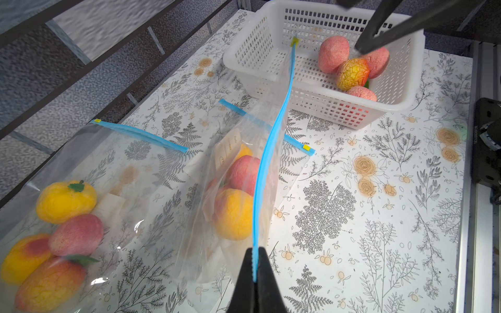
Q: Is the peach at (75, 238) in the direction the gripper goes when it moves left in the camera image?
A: yes
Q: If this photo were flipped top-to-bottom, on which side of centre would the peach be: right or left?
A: left
